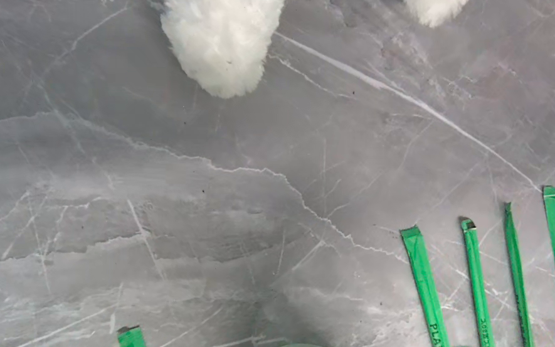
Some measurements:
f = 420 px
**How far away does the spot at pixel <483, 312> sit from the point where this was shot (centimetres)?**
Looks like 29.2 cm.

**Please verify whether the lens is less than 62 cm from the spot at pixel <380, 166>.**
yes

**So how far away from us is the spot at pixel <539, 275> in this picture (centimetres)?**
Roughly 31.1 cm from the viewpoint.

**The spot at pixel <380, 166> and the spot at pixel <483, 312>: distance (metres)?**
Roughly 0.128 m in a straight line.

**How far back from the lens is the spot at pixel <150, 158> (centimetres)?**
Depth: 27.6 cm.

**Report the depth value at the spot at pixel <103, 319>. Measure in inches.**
9.8 in, roughly.

